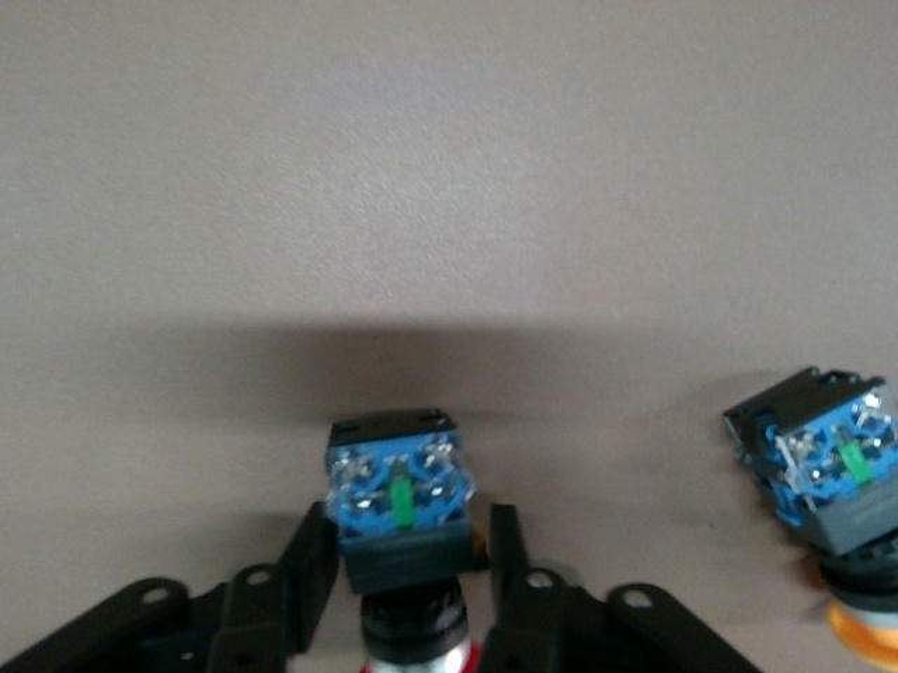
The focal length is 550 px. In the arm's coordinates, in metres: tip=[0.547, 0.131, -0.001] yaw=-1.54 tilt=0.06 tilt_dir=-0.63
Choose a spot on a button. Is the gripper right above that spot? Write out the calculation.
Button: at (399, 512)
Going straight down, the gripper lands at: (416, 536)
Offset right in the image: about -0.003 m
Offset up in the image: about 0.020 m
Image right, in the arm's axes = (cos(yaw), sin(yaw)) = (cos(-1.54), sin(-1.54)) = (0.031, -1.000)
Image up, in the arm's axes = (-sin(yaw), cos(yaw)) = (1.000, 0.031)
Move = offset right * image right + offset up * image up = -0.003 * (0.031, -1.000) + 0.020 * (1.000, 0.031) = (0.020, 0.004) m
Target = tip + move = (0.547, 0.131) + (0.020, 0.004) = (0.567, 0.135) m
Distance to move = sqrt(0.020^2 + 0.004^2) = 0.02040 m
Lined up (within 0.02 m)? 0.02040 >= 0.02, so no
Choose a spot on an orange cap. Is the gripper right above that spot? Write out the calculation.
Orange cap: at (866, 638)
Going straight down, the gripper lands at: (416, 536)
Offset right in the image: about 0.130 m
Offset up in the image: about -0.029 m
Image right, in the arm's axes = (cos(yaw), sin(yaw)) = (cos(-1.54), sin(-1.54)) = (0.031, -1.000)
Image up, in the arm's axes = (-sin(yaw), cos(yaw)) = (1.000, 0.031)
Move = offset right * image right + offset up * image up = 0.130 * (0.031, -1.000) + (-0.029) * (1.000, 0.031) = (-0.025, -0.131) m
Target = tip + move = (0.547, 0.131) + (-0.025, -0.131) = (0.522, 0.000) m
Distance to move = sqrt((-0.025)^2 + (-0.131)^2) = 0.133 m
Lined up (within 0.02 m)? 0.133 >= 0.02, so no
